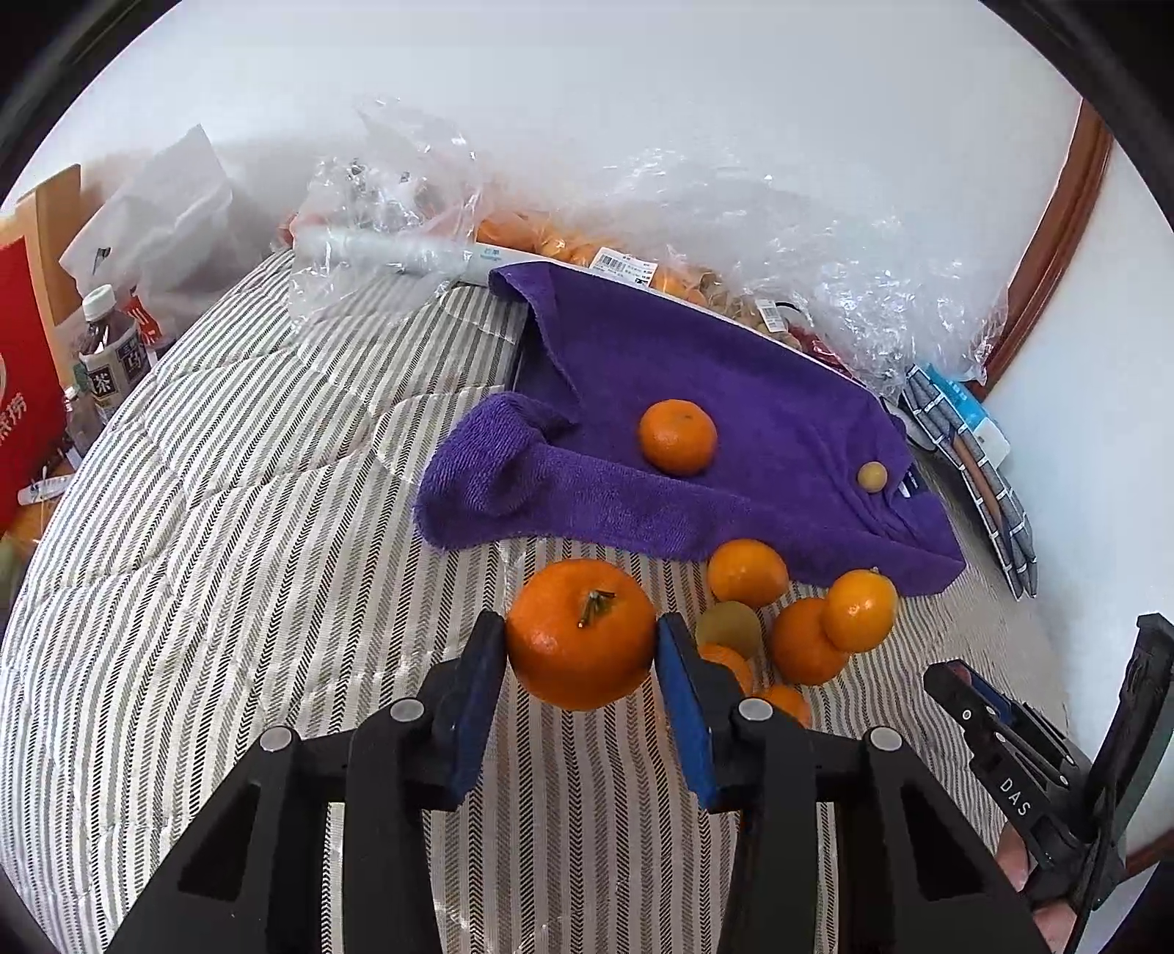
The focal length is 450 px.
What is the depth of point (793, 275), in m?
0.389
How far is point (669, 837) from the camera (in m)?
0.125
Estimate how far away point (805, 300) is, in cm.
38.0
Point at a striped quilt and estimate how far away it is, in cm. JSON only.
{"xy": [220, 514], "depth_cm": 14.9}
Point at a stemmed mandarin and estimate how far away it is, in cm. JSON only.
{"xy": [579, 632], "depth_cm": 10.5}
